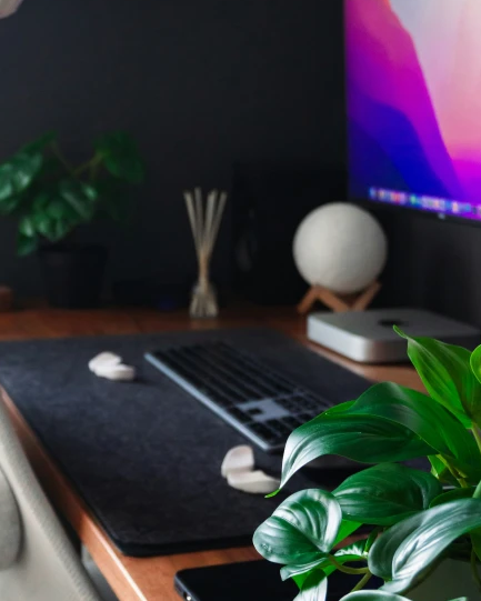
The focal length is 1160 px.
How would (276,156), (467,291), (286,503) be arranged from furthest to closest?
1. (276,156)
2. (467,291)
3. (286,503)

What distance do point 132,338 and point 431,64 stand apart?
23.5 inches

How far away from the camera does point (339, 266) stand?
1.93 metres

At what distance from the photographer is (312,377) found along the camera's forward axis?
60.3 inches

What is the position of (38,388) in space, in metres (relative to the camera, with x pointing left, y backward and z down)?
(0.25, -1.45, 0.11)

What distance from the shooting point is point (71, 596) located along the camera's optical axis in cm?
109

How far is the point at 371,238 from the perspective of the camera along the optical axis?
1934 mm

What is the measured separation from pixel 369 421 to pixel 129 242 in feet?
5.70

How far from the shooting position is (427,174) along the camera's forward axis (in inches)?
67.0

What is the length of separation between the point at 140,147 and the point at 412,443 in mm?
1752

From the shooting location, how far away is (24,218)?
2.01m

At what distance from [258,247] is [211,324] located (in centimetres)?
24

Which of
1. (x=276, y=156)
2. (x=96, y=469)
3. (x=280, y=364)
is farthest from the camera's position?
(x=276, y=156)

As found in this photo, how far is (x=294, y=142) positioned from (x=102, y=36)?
0.43 meters

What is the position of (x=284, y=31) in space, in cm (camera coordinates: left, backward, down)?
(-9, -229, -53)

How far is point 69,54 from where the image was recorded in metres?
2.19

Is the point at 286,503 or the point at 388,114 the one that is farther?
the point at 388,114

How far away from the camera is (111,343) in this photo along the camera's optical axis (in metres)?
1.72

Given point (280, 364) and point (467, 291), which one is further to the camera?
point (467, 291)

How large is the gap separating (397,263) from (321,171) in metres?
0.24

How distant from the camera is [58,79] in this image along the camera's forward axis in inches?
86.1

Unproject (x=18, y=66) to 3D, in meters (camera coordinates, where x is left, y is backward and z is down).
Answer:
(0.41, -2.16, -0.43)

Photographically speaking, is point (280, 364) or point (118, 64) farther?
point (118, 64)
